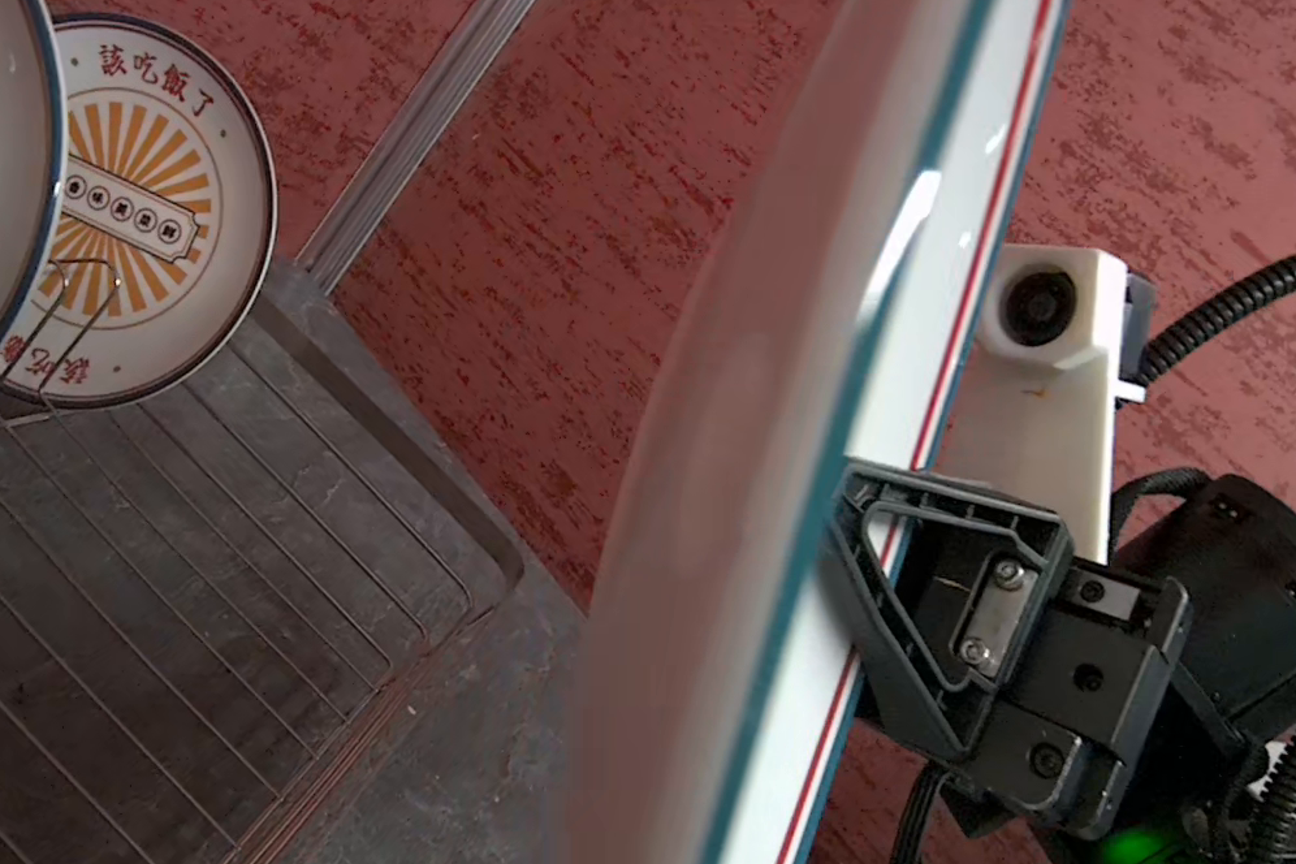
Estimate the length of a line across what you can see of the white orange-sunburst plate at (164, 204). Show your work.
Actual size ≈ 16.9 cm
Opposite edges: (114, 402), (182, 36)
Size in the image = √((182 − 114)² + (402 − 36)²) = 372 px
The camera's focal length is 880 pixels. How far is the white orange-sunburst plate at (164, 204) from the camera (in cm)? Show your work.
Distance = focal length × actual size / size in the image = 880 × 16.9 / 372 = 40.0 cm
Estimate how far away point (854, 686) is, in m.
0.212
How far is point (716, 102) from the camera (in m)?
0.775
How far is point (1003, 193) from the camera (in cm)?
17.7
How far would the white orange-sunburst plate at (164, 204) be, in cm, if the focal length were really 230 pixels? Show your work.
Distance = focal length × actual size / size in the image = 230 × 16.9 / 372 = 10.4 cm
